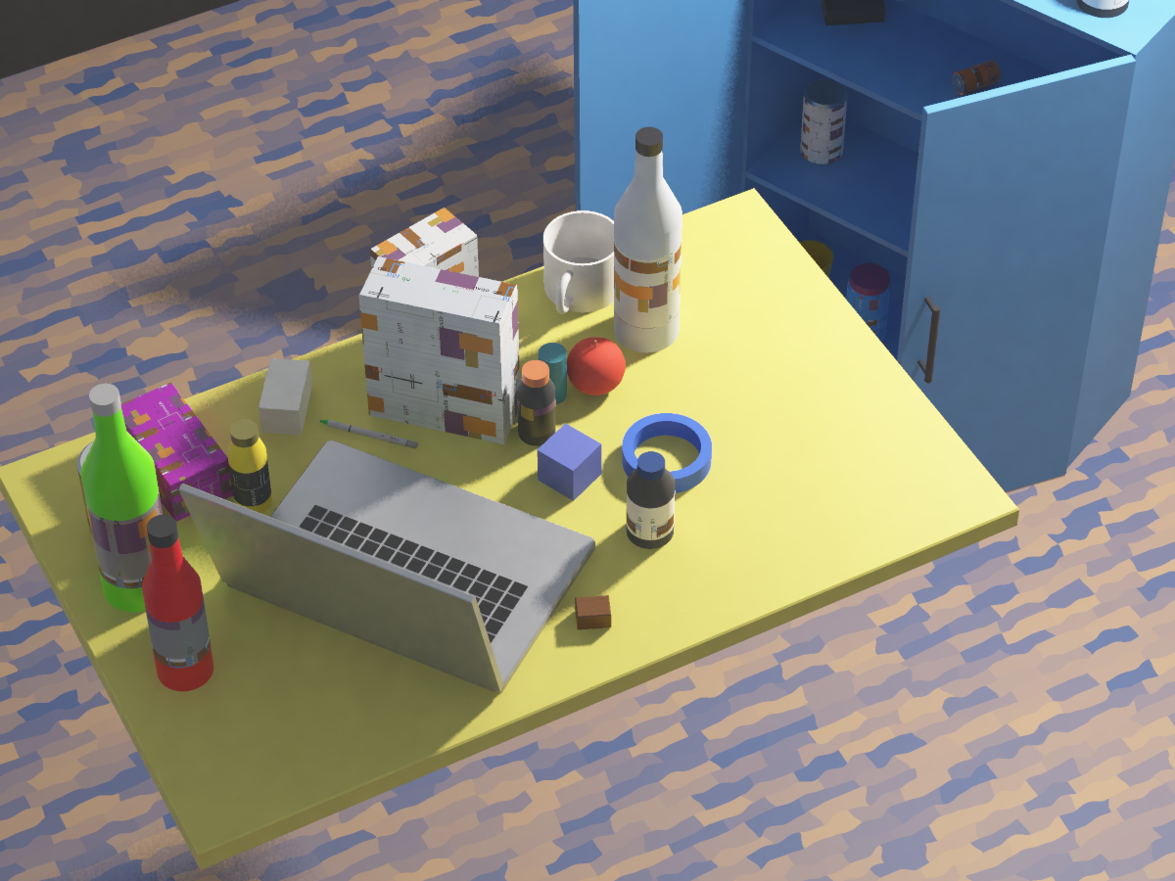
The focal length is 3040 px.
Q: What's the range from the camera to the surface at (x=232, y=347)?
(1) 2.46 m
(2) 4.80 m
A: 2
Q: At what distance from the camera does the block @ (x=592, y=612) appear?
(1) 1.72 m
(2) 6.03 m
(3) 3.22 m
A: 3
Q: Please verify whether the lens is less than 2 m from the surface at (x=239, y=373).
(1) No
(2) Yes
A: 1
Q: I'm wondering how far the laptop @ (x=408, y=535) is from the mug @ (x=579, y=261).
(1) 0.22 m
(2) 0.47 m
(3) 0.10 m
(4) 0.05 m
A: 2
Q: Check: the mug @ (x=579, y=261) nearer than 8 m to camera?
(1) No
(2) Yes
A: 2
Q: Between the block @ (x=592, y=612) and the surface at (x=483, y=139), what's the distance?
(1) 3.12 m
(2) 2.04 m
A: 2
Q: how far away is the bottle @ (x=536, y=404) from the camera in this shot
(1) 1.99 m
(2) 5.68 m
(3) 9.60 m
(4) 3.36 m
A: 4
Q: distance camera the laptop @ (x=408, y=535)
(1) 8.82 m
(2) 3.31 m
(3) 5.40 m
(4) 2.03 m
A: 2
